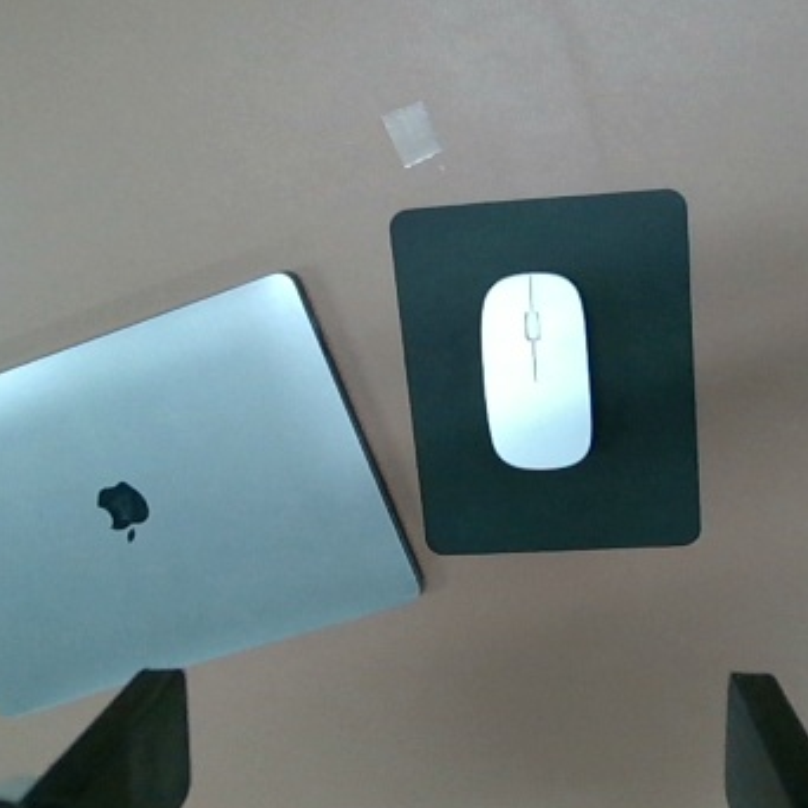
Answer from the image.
Which is larger in real life: the silver laptop or the mouse? -> silver laptop
So in this shot, is the silver laptop right or left of the mouse? -> left
In camera terms, the target is the small pale scrap at (407, 126): what left/right, up/down and forward/back move should the silver laptop at (150, 497) make to get there? I need it in inches. -> 6.3 to the right, 8.2 up and 2.1 back
